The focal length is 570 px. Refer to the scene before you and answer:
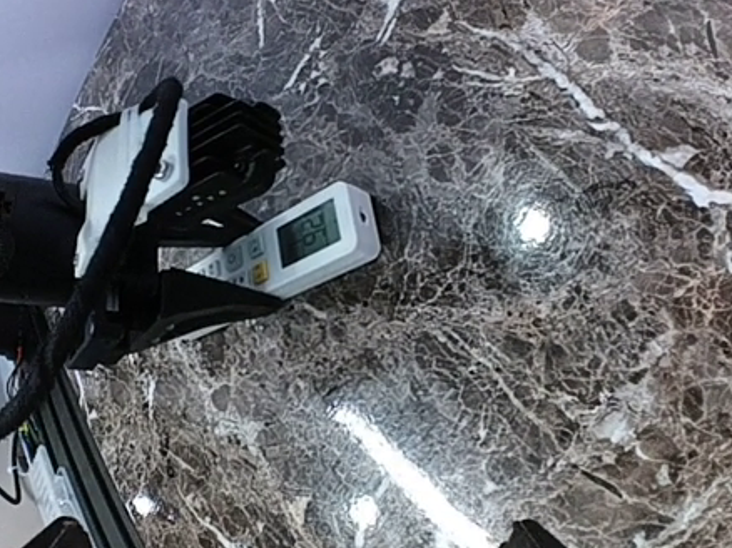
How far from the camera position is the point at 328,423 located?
0.847 feet

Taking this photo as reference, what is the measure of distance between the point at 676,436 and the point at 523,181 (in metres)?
0.112

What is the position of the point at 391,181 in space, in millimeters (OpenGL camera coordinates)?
(12, 43, -265)

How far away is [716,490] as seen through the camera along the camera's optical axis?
5.94 inches

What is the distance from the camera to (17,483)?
48.2 centimetres

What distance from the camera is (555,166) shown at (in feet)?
0.700

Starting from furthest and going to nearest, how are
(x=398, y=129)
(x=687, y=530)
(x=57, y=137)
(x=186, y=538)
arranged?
(x=57, y=137)
(x=186, y=538)
(x=398, y=129)
(x=687, y=530)

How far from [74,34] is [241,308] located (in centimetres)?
56.5

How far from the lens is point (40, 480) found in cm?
45.0

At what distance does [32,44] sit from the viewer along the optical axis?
58.6 cm

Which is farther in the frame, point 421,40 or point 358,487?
point 421,40

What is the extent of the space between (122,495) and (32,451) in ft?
0.650

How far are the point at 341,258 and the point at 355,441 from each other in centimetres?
8.1

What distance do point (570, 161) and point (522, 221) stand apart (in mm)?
30

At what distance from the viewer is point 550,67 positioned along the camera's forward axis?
0.221 metres

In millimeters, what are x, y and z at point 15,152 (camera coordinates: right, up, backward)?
(-449, 158, -632)

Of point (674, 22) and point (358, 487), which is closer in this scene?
point (674, 22)

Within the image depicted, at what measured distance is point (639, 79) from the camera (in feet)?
0.641

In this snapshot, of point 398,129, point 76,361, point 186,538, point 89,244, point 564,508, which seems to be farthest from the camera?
point 186,538

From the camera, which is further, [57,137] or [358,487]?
[57,137]

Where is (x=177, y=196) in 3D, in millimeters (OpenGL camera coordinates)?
(-61, 25, -177)

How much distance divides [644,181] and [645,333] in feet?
0.176

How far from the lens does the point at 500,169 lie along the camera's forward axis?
0.752 feet
